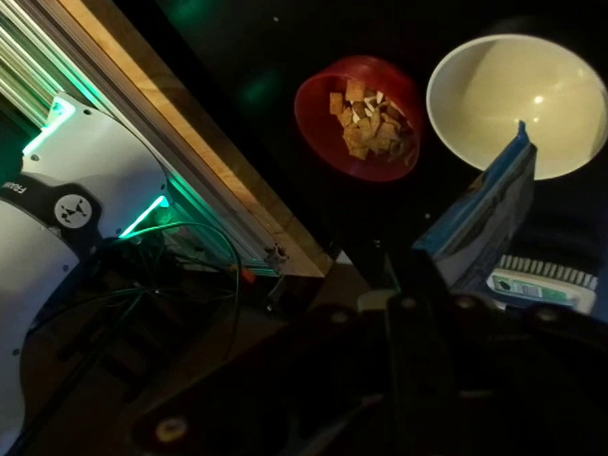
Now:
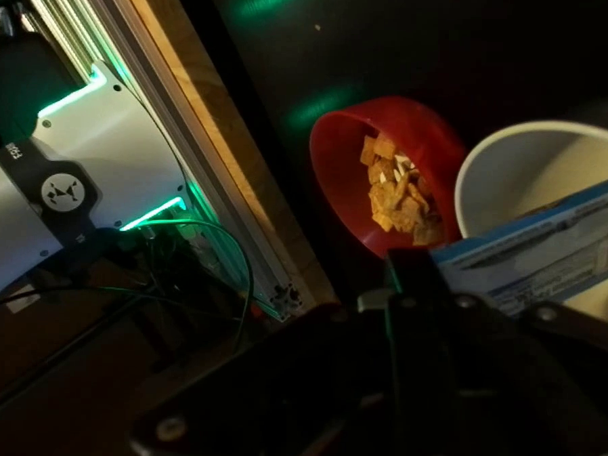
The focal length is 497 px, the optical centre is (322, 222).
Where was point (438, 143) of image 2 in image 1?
[395, 80]
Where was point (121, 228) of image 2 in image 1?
[120, 234]
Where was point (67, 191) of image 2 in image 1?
[76, 209]
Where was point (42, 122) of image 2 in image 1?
[31, 157]
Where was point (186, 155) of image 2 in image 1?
[166, 154]
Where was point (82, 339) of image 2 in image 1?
[90, 358]
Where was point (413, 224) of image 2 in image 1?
[389, 143]
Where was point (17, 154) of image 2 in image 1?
[21, 189]
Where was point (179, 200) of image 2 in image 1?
[162, 199]
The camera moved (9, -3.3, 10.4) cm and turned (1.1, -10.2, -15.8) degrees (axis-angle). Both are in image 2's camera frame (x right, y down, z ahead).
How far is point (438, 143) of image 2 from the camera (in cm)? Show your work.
In image 1: (395, 80)
Lens distortion: small
Corrected for the turn = (395, 80) rotated by (-1.1, 10.2, 15.8) degrees = (524, 122)
Parallax in x = 524 − 438 = 86 px
Pixels from centre = 524 − 322 = 202 px
Depth = (focal length × move right − pixels from centre × move ahead) / parallax = (497 × 9 − 202 × 10.4) / 86 = (4473 − 2100.8) / 86 = 2372.2 / 86 = 27.6 cm
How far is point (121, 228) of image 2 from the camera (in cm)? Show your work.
In image 1: (120, 234)
Lens distortion: small
Corrected for the turn = (120, 234) rotated by (-1.1, 10.2, 15.8) degrees = (219, 202)
Parallax in x = 219 − 121 = 98 px
Pixels from centre = 219 − 322 = -103 px
Depth = (focal length × move right − pixels from centre × move ahead) / parallax = (497 × 9 − (-103) × 10.4) / 98 = (4473 − (-1071.2)) / 98 = 5544.2 / 98 = 56.6 cm
